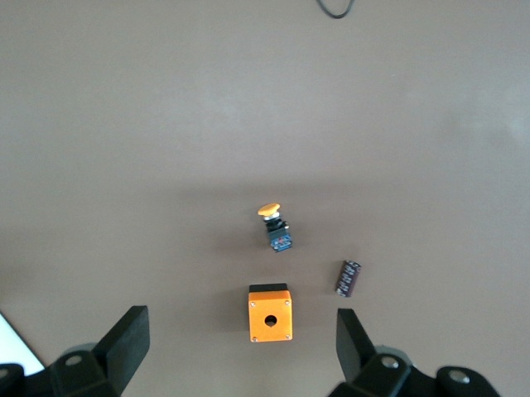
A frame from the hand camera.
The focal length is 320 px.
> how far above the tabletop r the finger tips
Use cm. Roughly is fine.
Around 41 cm
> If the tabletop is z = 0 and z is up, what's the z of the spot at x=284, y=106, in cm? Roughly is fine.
Around 0 cm
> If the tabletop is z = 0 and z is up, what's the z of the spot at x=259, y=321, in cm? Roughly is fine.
Around 6 cm
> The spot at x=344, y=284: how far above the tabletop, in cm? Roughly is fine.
Around 2 cm
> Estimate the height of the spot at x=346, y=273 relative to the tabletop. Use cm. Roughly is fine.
Around 2 cm
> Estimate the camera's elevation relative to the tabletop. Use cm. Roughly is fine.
Around 56 cm
